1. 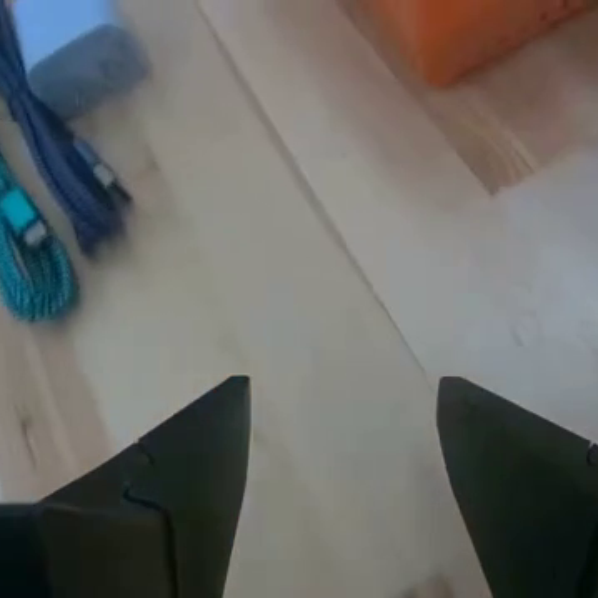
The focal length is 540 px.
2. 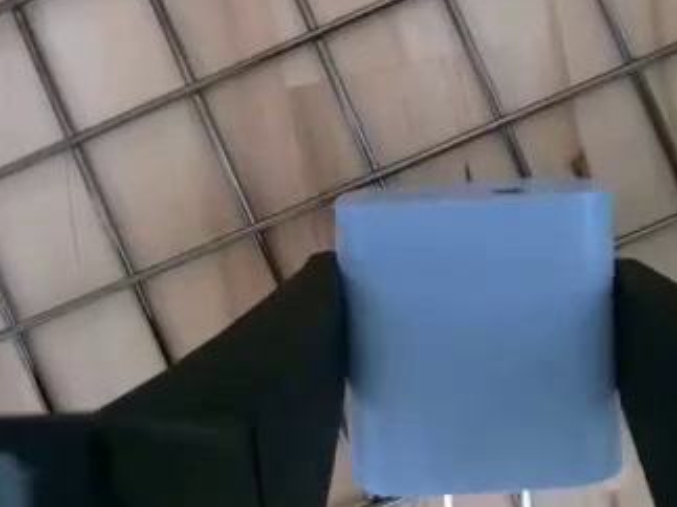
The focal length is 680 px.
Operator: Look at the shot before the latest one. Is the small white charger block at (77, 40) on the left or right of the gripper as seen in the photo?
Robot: left
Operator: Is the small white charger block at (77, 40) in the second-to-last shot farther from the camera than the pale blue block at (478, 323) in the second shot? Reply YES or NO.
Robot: YES.
